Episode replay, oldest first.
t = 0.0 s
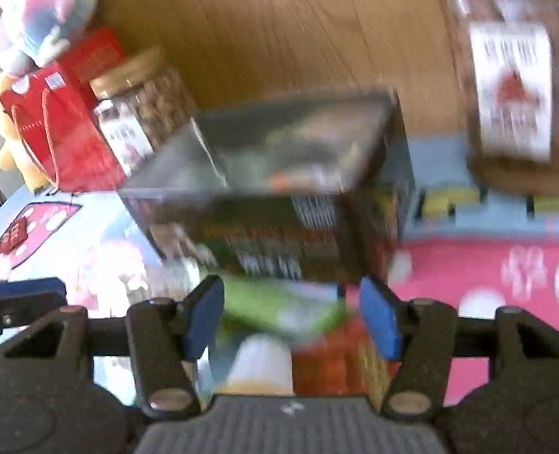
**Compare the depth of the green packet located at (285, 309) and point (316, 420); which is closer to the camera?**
point (316, 420)

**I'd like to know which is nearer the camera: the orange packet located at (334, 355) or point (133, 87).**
the orange packet located at (334, 355)

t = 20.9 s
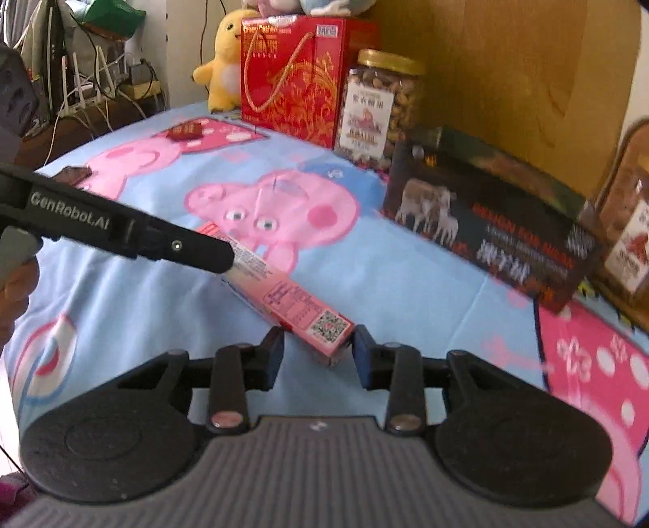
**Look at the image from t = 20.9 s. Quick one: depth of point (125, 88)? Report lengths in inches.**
around 22.2 in

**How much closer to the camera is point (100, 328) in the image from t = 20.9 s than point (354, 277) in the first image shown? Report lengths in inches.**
3.5 in

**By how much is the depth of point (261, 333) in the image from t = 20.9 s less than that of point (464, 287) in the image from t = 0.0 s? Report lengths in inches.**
1.9 in

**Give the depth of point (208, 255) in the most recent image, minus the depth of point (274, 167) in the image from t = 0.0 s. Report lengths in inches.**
-3.6 in

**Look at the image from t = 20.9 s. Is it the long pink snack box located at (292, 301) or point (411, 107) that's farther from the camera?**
point (411, 107)

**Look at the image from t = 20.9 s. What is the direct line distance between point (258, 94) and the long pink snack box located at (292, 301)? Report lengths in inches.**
around 16.5 in

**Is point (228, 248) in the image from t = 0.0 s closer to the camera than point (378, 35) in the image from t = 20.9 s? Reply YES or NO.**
YES

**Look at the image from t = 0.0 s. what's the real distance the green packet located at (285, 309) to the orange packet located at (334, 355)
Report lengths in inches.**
around 1.7 in

